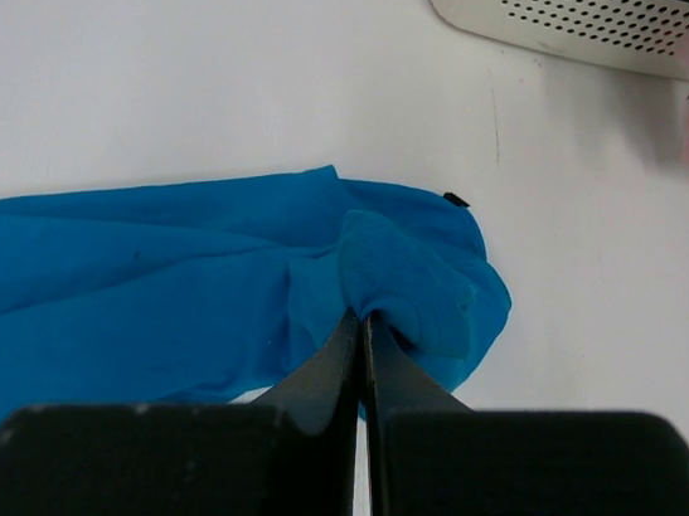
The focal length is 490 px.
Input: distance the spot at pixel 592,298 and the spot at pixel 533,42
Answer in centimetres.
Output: Best guess: 22.4 centimetres.
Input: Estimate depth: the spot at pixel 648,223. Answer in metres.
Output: 0.396 metres, roughly.
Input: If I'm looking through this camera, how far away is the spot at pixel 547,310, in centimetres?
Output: 36.6 centimetres or so.
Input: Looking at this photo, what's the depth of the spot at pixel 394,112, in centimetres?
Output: The spot at pixel 394,112 sits about 39.9 centimetres away.
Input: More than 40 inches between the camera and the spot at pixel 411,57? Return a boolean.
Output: false
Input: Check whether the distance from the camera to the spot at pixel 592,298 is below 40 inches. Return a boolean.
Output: true
